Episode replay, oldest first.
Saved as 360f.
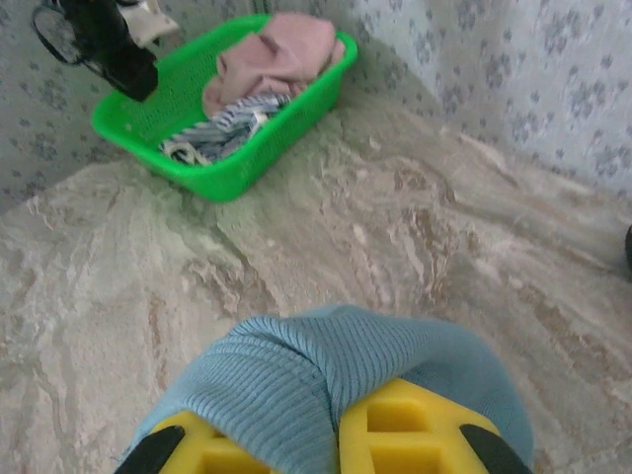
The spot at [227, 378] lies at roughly 0.07 metres from the camera.
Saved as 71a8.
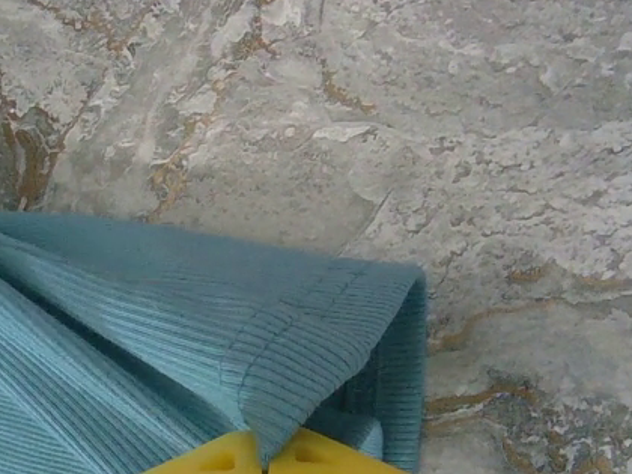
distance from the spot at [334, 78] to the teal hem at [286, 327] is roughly 0.08 metres
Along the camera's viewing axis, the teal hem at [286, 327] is 0.10 metres out.
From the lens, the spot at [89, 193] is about 0.17 metres away.
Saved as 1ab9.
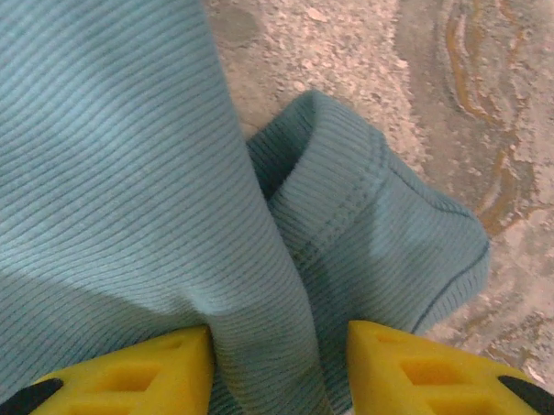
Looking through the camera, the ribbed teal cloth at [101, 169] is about 0.06 metres away.
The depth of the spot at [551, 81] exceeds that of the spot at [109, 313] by 0.04 metres.
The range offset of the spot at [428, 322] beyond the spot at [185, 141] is 0.04 metres.
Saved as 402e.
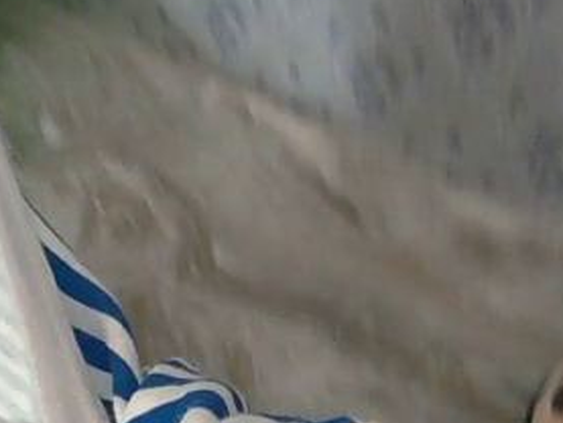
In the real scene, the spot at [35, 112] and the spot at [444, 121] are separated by 0.27 metres, point to point.
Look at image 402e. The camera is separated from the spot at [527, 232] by 0.46 metres.
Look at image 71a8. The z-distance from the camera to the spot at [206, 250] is 0.15 metres.
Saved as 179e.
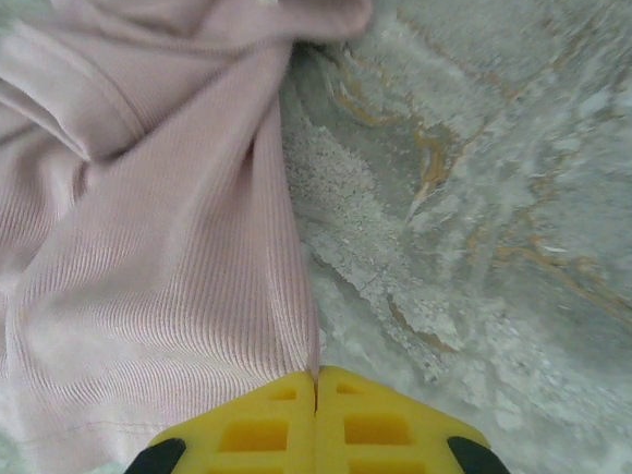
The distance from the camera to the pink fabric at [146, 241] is 0.14 metres.
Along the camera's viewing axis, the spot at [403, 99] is 0.21 metres out.
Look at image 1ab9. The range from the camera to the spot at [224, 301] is 0.07 metres.
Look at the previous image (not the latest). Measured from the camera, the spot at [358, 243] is 0.46 metres away.
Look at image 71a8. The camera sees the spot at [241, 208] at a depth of 0.16 metres.
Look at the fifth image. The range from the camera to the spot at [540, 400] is 0.19 metres.
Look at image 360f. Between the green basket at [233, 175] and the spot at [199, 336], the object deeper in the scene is the green basket at [233, 175].
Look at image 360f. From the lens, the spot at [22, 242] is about 0.54 metres away.
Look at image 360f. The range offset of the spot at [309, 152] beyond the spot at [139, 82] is 0.08 metres.
